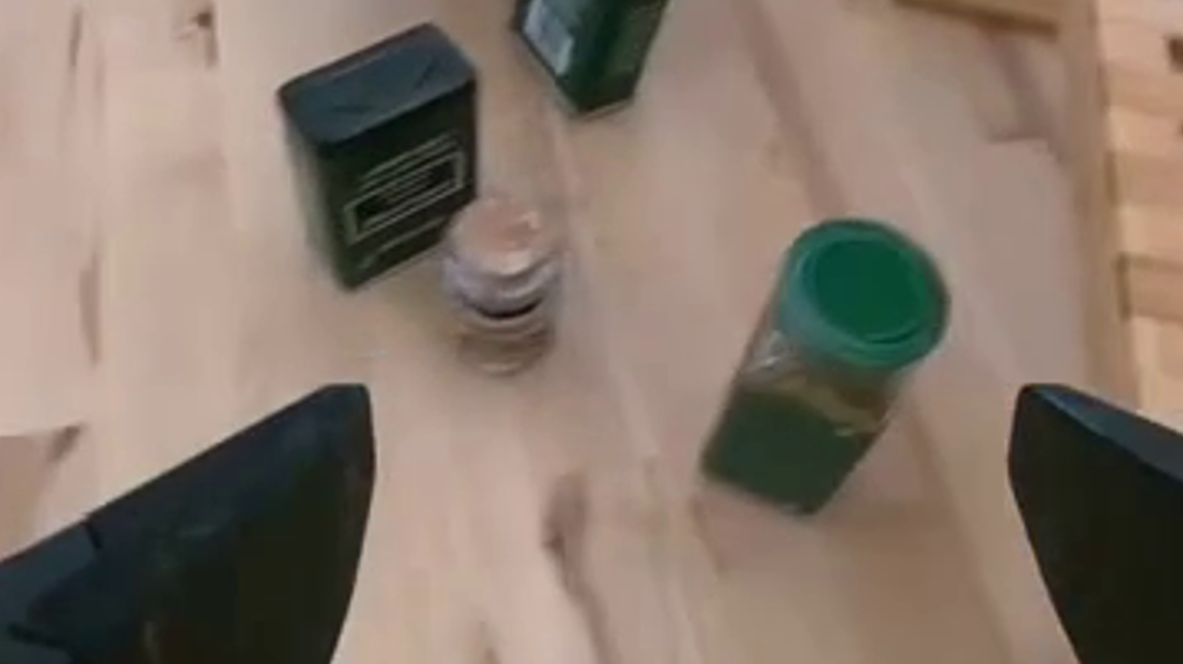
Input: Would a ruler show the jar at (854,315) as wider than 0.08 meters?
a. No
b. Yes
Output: a. No
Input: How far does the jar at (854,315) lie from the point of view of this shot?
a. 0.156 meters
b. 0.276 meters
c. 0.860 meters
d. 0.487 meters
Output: b. 0.276 meters
